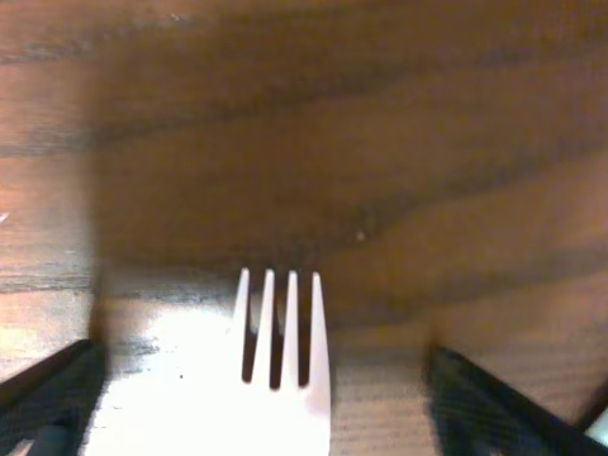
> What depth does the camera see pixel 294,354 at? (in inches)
Approximately 3.9 in
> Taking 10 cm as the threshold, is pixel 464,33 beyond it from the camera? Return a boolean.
False
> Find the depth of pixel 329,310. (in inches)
Approximately 3.8 in
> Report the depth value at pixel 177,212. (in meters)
Approximately 0.087 m
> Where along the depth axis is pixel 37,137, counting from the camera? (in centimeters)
Approximately 8.1 cm
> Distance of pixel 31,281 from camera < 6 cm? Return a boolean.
False
